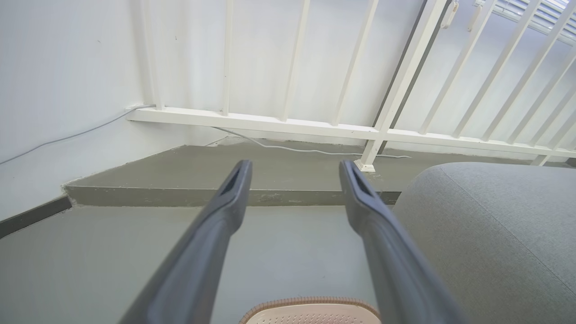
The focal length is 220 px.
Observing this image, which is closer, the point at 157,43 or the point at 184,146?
the point at 157,43

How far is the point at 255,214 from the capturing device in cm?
71.5

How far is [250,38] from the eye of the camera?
80.4cm

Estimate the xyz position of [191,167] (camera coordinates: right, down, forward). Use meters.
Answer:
(-0.323, 0.041, 0.745)

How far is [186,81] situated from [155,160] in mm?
288

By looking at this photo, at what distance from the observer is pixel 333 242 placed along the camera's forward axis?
2.232ft

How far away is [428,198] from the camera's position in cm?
54.2

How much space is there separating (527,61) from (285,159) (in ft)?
3.508

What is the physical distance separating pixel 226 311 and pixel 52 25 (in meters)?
0.706

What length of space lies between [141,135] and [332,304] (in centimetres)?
70.7

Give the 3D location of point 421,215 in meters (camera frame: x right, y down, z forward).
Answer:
(0.343, 0.154, 0.553)

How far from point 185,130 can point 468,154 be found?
1.339 metres

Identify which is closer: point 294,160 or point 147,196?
point 147,196

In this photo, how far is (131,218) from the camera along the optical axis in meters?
0.618

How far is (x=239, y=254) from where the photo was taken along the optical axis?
59.1cm

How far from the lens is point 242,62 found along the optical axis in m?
0.844

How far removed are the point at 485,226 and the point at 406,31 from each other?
0.802 metres

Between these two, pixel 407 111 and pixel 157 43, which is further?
pixel 407 111

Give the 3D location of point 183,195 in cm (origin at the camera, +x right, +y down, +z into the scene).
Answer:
(-31.5, 12.3, 66.5)

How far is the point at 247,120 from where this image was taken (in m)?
0.710

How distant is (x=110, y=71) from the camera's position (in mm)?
542
